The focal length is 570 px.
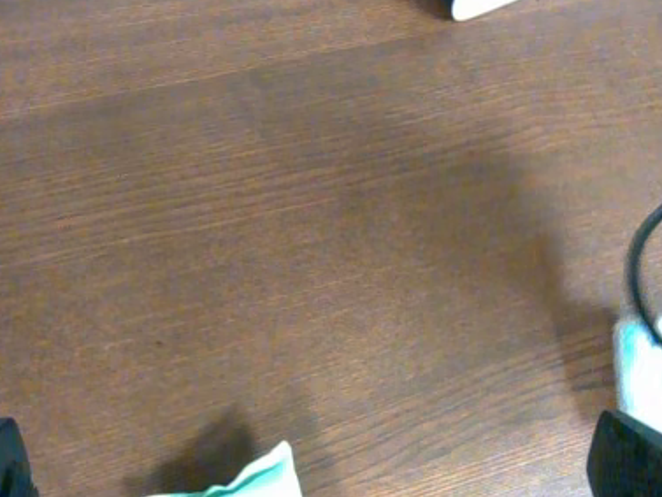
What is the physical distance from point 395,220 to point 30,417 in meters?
0.248

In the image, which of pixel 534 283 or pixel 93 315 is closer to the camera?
pixel 93 315

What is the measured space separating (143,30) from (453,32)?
0.222 m

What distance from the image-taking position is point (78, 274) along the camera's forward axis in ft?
1.119

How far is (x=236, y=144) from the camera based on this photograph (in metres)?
0.376

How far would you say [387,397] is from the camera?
343 mm

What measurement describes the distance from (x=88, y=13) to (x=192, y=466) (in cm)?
30.9

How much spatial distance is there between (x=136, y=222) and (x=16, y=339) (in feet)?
0.319

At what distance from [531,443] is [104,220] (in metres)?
0.295

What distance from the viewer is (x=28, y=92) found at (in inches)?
14.53

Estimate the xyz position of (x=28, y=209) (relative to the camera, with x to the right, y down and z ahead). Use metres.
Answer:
(-0.188, -0.024, 0.348)

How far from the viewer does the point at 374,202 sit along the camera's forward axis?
0.376 metres

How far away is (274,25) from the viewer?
403 mm

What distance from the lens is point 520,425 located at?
34.8cm

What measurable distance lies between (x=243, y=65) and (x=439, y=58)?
0.461 ft

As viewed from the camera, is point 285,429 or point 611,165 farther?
point 611,165

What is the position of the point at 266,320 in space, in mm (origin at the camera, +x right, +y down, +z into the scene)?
(-40, 44, 347)

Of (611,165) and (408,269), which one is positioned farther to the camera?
(611,165)

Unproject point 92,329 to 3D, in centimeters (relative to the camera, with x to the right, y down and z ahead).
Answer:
(-14.2, 4.8, 33.4)

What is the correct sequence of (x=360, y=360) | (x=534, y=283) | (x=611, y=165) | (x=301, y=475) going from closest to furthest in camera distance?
1. (x=301, y=475)
2. (x=360, y=360)
3. (x=534, y=283)
4. (x=611, y=165)

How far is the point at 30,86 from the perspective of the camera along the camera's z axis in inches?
14.56

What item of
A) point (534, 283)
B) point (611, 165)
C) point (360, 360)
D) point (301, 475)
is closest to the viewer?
point (301, 475)

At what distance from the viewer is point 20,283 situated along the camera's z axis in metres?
0.336
